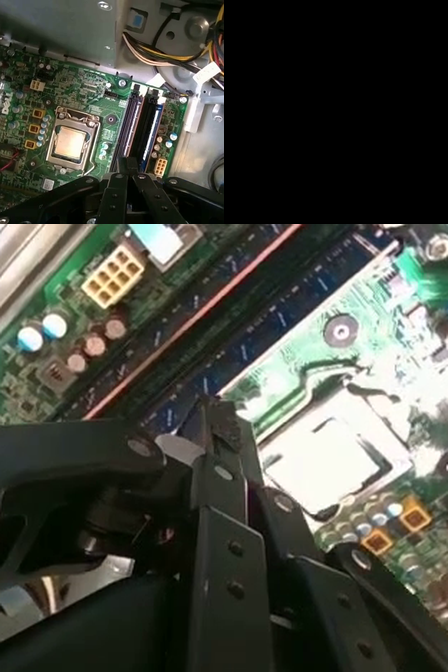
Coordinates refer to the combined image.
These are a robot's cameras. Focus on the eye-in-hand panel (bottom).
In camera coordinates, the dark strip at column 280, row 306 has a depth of 17.6 centimeters.
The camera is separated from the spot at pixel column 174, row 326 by 16.6 centimeters.
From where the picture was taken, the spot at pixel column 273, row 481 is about 22.3 centimeters away.
